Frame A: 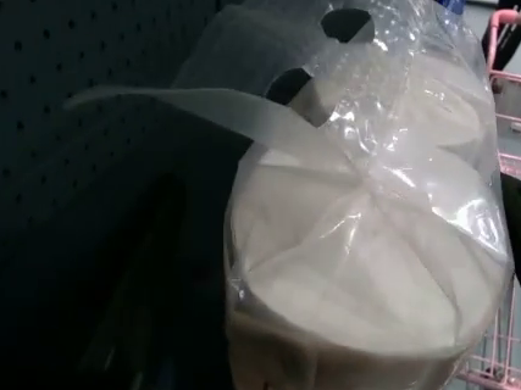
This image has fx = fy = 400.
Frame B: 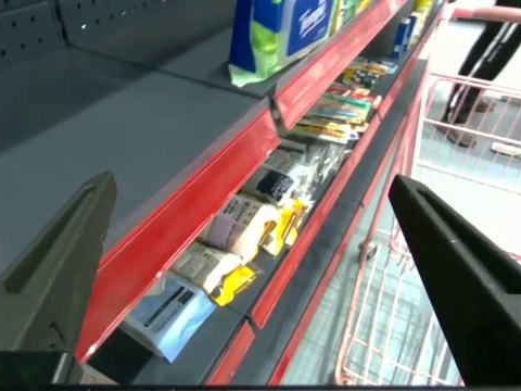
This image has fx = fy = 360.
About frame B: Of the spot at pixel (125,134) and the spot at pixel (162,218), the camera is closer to the spot at pixel (162,218).
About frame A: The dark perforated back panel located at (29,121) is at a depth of 342 millimetres.
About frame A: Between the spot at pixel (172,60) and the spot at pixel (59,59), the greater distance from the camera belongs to the spot at pixel (172,60).
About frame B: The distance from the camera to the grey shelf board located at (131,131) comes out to 307 millimetres.
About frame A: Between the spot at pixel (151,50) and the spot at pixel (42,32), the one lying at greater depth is the spot at pixel (151,50).
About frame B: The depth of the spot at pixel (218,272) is 669 millimetres.
